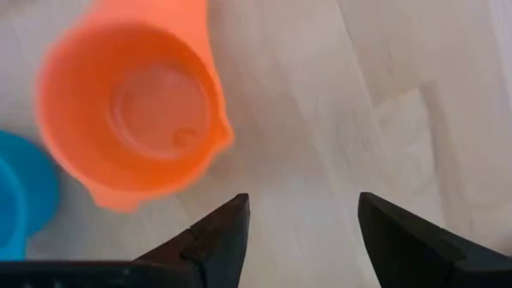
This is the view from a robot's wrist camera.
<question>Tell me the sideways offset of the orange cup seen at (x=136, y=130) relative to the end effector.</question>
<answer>Should be 9 cm left.</answer>
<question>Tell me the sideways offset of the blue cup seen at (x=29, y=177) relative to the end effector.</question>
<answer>Should be 13 cm left.</answer>
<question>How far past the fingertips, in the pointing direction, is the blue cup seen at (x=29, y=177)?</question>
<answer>Looks like 3 cm.</answer>
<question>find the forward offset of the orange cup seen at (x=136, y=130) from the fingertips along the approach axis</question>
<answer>6 cm ahead.</answer>
